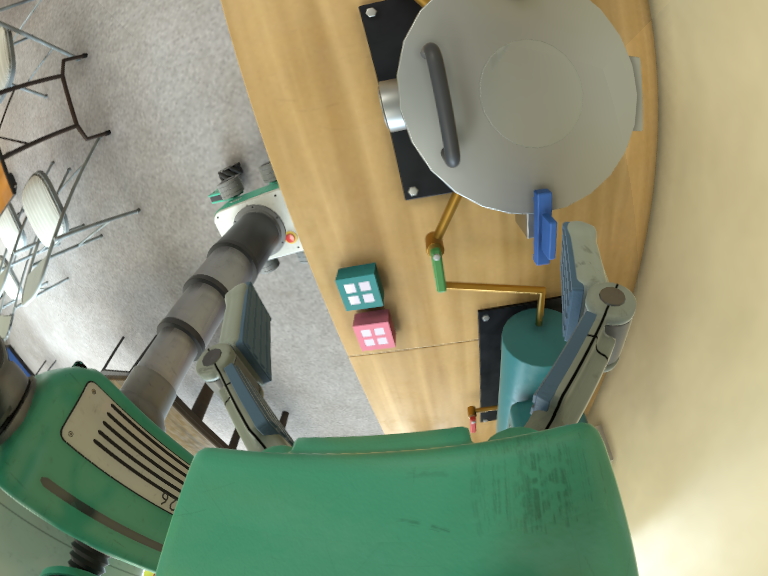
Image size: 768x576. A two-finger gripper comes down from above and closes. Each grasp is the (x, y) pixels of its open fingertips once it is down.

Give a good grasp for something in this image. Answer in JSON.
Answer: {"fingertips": [[418, 107], [460, 100]]}

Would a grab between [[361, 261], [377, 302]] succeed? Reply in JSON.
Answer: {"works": true}

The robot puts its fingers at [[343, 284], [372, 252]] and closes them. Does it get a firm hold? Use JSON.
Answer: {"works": false, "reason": "finger_hits_object"}

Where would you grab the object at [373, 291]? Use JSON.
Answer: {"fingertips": [[332, 268], [382, 269]]}

